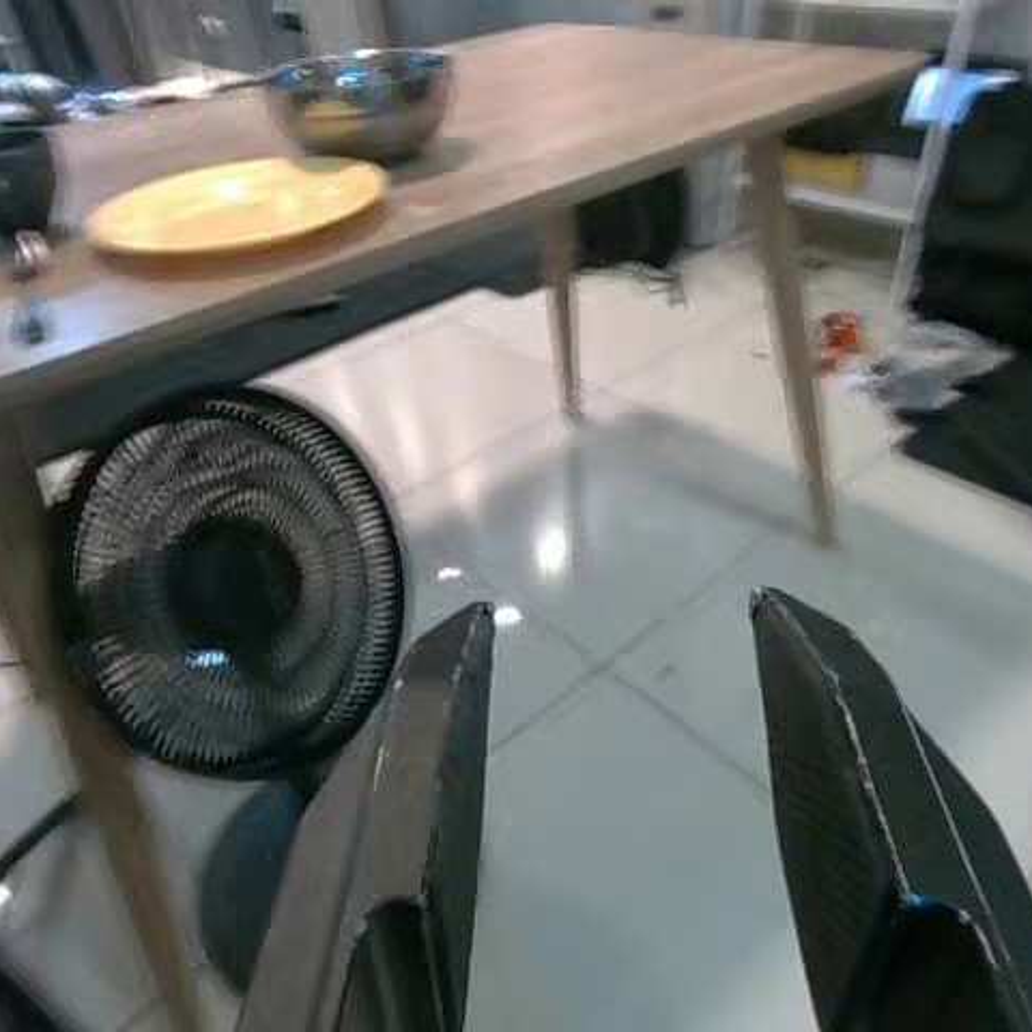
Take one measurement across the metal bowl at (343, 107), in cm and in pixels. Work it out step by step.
Real span ~ 13.0 cm
Opposite edges: (271, 107), (446, 107)
Span in the image = 446 - 271 = 175 px
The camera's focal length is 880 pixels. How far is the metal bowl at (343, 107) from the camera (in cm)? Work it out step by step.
Depth = focal length * real span / span in the image = 880 * 13.0 / 175 = 65.4 cm
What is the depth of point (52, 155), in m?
0.582
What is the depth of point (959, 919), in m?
0.064
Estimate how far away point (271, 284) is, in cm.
50.4
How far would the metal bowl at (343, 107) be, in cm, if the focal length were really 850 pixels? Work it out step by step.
Depth = focal length * real span / span in the image = 850 * 13.0 / 175 = 63.1 cm
